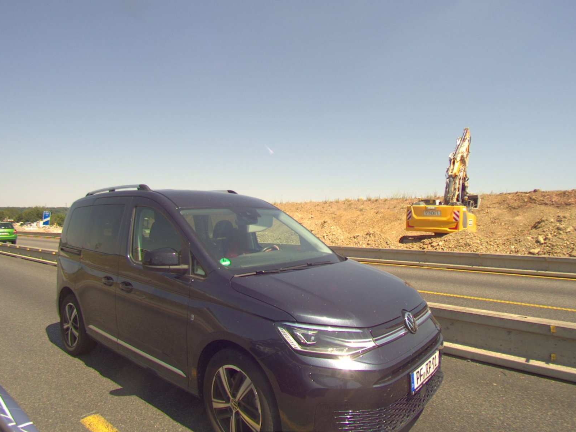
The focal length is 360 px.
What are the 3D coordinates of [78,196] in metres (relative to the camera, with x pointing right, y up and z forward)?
(-2.57, 0.23, 4.33)

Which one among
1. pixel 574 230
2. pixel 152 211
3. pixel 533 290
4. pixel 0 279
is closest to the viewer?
pixel 152 211

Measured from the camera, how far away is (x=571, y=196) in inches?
1281

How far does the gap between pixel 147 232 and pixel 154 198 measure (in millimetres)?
454

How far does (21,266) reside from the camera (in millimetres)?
12286

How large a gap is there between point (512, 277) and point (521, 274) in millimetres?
644

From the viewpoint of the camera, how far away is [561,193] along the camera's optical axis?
33.5 meters

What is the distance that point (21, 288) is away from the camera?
8.09m

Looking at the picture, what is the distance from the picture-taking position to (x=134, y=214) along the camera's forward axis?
416cm

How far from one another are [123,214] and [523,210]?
1488 inches

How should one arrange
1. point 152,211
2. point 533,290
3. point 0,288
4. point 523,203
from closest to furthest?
point 152,211 < point 533,290 < point 0,288 < point 523,203

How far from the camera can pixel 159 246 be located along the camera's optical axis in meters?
5.02

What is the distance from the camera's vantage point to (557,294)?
22.6ft

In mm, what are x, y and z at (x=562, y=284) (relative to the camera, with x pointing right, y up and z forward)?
(5925, -1447, 7917)

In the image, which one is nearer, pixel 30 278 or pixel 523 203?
pixel 30 278

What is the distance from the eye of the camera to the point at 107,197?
14.4ft

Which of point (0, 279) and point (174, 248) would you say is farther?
point (0, 279)

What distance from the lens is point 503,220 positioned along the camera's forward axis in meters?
33.5

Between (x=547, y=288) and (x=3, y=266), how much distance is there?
1583 cm

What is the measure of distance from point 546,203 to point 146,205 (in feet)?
125

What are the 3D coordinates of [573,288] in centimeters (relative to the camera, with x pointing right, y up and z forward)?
(590, -146, 757)

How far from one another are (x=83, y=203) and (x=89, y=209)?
0.25 metres

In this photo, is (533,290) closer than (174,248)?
No
